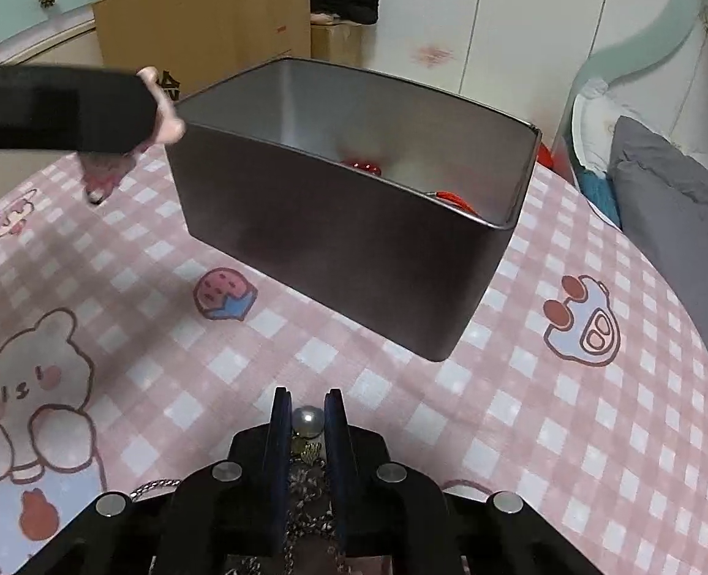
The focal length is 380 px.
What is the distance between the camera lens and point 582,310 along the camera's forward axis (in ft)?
0.553

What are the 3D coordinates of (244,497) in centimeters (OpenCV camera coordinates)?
(-2.0, 4.1, 6.3)

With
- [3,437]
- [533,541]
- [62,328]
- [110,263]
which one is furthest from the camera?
[110,263]

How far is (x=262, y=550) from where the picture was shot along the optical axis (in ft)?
0.179

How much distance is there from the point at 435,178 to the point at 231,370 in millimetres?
138

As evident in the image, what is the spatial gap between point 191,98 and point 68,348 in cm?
12.4

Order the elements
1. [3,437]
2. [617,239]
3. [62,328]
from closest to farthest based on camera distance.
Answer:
1. [3,437]
2. [62,328]
3. [617,239]

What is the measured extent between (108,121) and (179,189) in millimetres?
105

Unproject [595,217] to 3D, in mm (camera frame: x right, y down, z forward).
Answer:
(173, -51, 227)

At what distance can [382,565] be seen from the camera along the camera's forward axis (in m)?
0.093

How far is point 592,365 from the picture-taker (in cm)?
14.8

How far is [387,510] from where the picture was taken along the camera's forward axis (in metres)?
0.065

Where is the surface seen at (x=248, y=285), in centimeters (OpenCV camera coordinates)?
(-4.5, -0.1, 15.9)

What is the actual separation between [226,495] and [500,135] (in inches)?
6.81

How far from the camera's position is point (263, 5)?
0.601 m

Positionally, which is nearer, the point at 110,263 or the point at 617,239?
the point at 110,263

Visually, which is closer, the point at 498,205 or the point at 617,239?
the point at 498,205

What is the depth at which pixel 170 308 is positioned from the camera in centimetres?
14.7

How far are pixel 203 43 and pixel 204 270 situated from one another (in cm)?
68.8

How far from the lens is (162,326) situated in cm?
14.1

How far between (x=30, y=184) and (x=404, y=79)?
27.5cm

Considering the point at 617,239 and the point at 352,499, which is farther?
the point at 617,239

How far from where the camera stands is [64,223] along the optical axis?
0.582 ft
